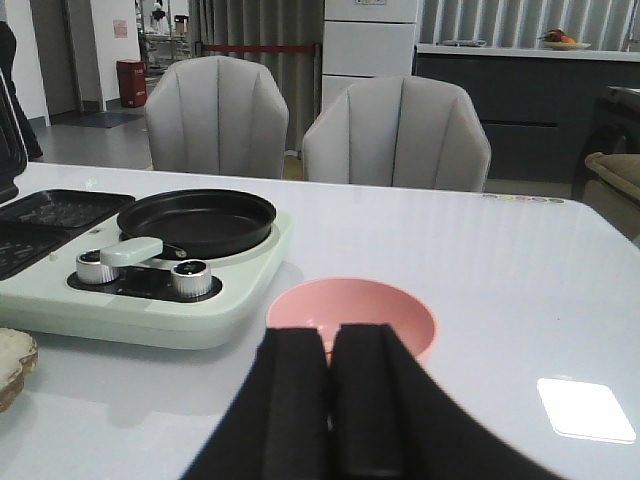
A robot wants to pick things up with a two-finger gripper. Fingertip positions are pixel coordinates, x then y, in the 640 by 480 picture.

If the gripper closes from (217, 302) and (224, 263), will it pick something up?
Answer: No

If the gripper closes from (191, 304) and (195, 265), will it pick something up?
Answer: Yes

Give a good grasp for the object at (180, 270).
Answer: [[157, 287], [224, 280]]

